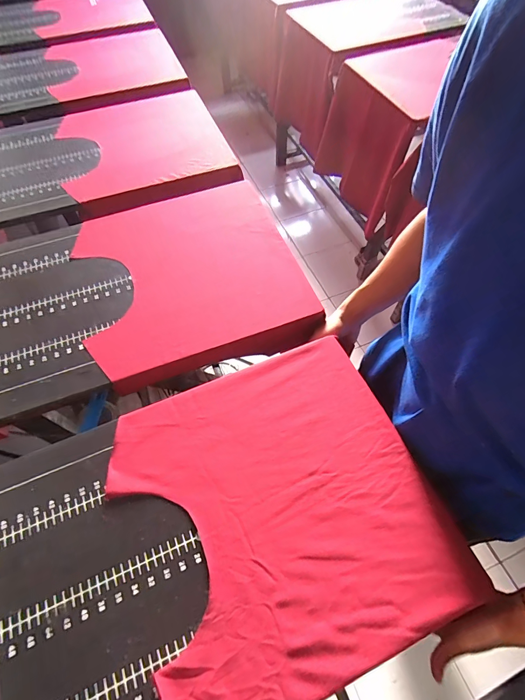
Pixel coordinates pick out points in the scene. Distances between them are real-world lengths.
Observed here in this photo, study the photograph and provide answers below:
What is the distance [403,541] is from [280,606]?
172 mm

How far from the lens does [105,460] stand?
48.7cm

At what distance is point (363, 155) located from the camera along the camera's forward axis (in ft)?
3.957

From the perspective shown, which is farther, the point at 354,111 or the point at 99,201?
the point at 354,111

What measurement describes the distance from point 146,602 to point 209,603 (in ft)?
0.248

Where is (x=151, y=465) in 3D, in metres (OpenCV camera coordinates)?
(-0.155, 0.161, 0.479)

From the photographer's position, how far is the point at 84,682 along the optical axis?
0.376m

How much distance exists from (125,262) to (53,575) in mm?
517

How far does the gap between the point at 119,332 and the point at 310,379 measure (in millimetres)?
347

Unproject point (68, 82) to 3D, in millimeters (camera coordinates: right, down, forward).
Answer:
(-603, -828, 1064)

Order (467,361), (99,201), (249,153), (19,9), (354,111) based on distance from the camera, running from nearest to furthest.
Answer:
(467,361) → (99,201) → (354,111) → (19,9) → (249,153)

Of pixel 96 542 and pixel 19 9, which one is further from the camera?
pixel 19 9

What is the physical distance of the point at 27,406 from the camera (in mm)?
531

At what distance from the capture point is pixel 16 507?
0.462 m

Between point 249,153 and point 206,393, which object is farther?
point 249,153

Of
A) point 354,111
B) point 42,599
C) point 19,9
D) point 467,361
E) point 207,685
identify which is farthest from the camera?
point 19,9

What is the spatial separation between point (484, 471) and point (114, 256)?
705 millimetres

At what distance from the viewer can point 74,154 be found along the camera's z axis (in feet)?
2.887

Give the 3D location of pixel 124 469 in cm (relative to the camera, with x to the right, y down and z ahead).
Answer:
(-19.3, 16.7, 47.9)

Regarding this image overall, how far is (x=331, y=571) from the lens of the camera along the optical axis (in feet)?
1.382

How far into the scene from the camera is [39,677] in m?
0.376

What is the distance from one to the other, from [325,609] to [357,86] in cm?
139.5

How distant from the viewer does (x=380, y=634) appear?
0.391 meters
